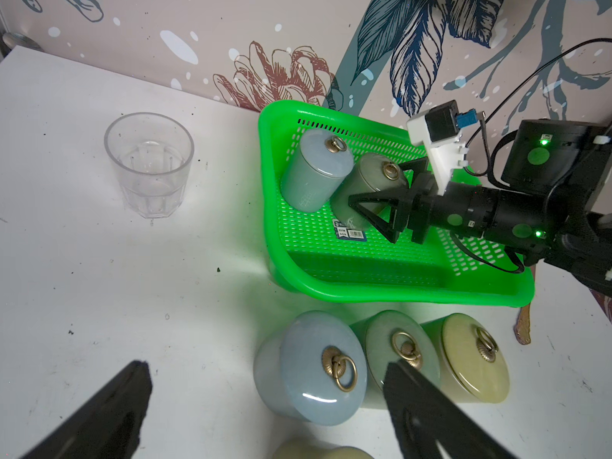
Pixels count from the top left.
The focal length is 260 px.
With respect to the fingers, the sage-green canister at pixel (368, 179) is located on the right.
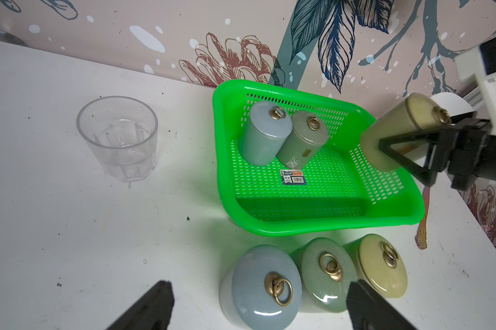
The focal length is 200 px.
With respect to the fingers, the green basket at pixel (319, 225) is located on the right.
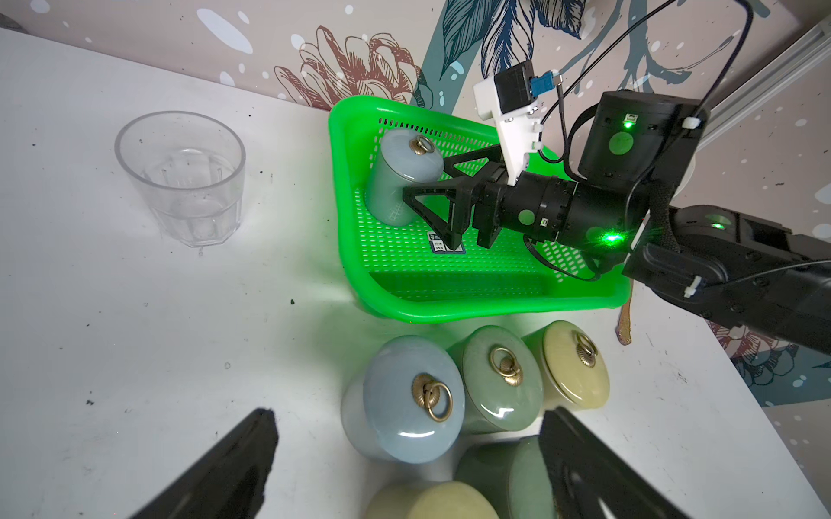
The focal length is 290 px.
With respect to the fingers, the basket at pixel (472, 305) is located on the right.
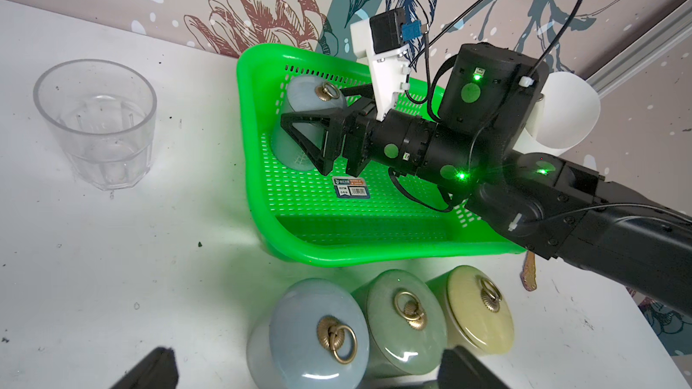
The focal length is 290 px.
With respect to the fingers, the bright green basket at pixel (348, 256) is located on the right.
